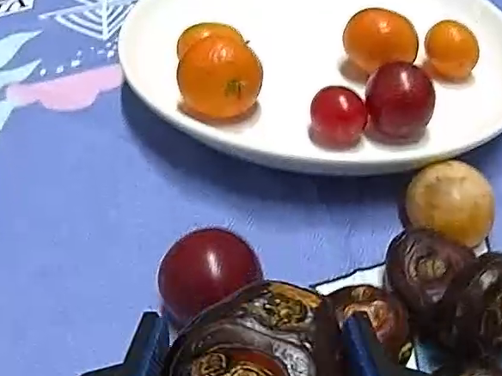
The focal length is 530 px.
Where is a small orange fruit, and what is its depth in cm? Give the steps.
Position in the image: (219, 72)
Endpoints: (177, 77), (261, 77)
Size in the image = 261 - 177 = 84 px
Actual size: about 4.3 cm
Distance = focal length * actual size / size in the image = 530 * 4.3 / 84 = 27.1 cm
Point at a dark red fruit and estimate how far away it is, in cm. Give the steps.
Position in the image: (205, 266)
Endpoints: (160, 293), (247, 244)
Size in the image = sqrt((247 - 160)^2 + (293 - 244)^2) = 100 px
Actual size: about 3.8 cm
Distance = focal length * actual size / size in the image = 530 * 3.8 / 100 = 20.1 cm
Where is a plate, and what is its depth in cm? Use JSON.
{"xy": [291, 3], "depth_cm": 38.2}
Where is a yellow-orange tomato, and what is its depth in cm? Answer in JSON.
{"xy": [449, 45], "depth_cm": 29.4}
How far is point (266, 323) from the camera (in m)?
0.11
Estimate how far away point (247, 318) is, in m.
0.11
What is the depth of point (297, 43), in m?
0.35
